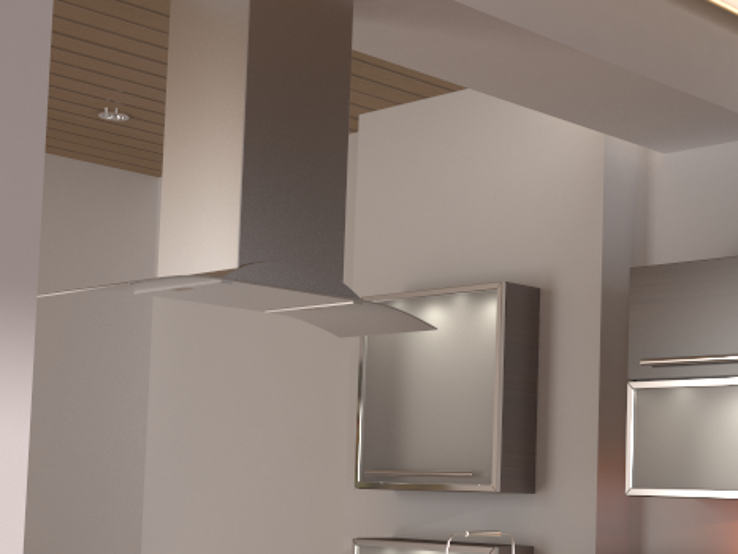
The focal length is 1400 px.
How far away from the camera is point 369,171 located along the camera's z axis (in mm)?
4710

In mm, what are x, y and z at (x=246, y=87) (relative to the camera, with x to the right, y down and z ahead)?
(-217, -337, 2582)

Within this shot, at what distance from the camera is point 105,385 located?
18.5ft

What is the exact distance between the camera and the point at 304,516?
4962 mm

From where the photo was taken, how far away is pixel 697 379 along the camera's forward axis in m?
3.44

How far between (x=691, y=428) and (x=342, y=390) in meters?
1.71

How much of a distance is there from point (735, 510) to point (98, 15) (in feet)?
7.12

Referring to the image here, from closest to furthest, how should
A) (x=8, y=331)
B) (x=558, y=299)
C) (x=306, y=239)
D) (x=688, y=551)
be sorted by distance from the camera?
(x=8, y=331) < (x=306, y=239) < (x=688, y=551) < (x=558, y=299)

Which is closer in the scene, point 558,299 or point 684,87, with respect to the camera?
point 684,87

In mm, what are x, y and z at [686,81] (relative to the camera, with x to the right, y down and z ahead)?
(772, -476, 3404)

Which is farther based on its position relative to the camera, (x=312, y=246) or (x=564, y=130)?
(x=564, y=130)

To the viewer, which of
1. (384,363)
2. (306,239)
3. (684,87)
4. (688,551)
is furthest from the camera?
(384,363)

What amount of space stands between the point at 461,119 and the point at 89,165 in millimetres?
1880

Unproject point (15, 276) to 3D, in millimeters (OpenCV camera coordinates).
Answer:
(-526, 1, 2158)

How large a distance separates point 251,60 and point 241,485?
2.91m

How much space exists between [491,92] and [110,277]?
262cm

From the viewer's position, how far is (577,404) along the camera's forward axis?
392 cm

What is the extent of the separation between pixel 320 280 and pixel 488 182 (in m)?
1.74

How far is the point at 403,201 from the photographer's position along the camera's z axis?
4.57 meters

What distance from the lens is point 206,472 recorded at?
5421 mm

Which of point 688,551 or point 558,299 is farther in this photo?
point 558,299

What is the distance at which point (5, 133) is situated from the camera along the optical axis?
2170mm

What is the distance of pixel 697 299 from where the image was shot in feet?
11.4
